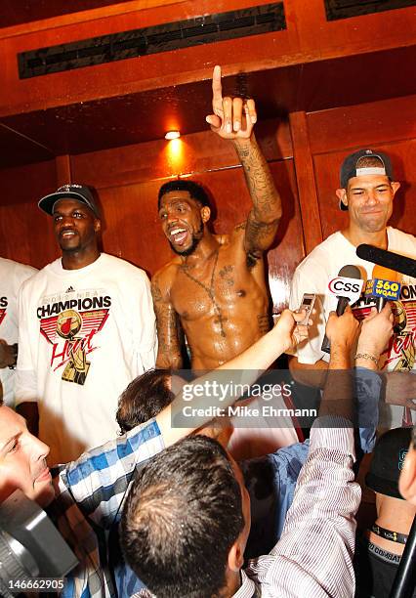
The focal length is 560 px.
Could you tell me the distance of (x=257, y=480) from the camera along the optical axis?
1.53m

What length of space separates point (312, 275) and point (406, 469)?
168 cm

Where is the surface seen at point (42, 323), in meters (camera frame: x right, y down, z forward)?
(-0.83, 0.12, 2.78)

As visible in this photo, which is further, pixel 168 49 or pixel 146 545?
pixel 168 49

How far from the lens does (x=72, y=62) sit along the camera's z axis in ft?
9.88

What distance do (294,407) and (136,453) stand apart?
1.53 metres

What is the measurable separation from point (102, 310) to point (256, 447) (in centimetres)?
101

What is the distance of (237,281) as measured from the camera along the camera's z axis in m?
2.80

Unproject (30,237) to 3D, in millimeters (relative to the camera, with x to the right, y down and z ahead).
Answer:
(-1160, -400, 3637)

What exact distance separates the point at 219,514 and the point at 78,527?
434 millimetres

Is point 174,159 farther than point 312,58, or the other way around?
point 174,159

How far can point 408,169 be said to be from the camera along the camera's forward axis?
3.26 m

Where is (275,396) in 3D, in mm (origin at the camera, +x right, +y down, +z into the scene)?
(316, 452, 2586)

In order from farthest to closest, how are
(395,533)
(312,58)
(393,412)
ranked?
(312,58)
(393,412)
(395,533)

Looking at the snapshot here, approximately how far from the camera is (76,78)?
298 centimetres

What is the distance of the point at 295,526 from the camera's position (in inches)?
41.8

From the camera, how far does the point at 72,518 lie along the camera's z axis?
4.05 ft

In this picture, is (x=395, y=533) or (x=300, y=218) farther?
(x=300, y=218)

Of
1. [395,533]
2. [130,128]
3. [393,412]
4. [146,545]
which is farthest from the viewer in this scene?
[130,128]

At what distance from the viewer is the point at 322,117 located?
3326 millimetres

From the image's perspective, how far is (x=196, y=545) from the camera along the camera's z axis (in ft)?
2.99

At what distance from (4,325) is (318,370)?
68.5 inches

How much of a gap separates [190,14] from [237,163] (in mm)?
870
